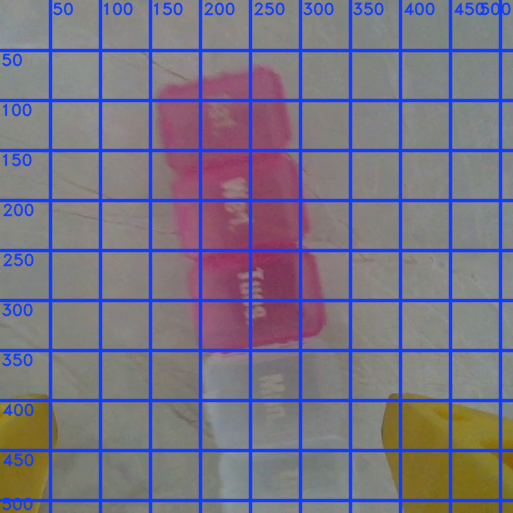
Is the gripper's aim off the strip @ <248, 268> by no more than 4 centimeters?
Yes
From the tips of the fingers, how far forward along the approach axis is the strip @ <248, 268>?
Still 4.5 centimeters.
